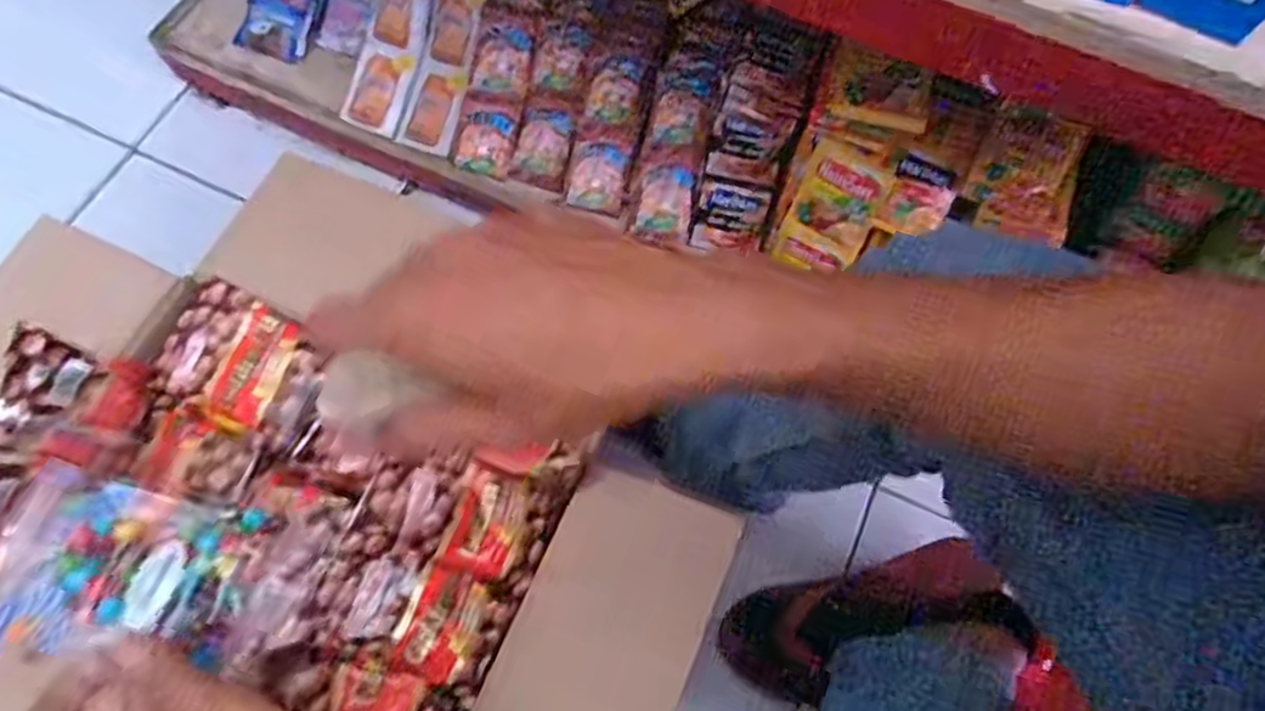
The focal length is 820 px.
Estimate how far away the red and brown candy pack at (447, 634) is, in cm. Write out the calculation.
Edges: (478, 580), (428, 686)
Real size ≈ 8.1 cm
Size in pixels = √((478 - 428)² + (686 - 580)²) = 117 px
Depth = focal length · real size / size in pixels = 820 · 8.1 / 117 = 56.8 cm
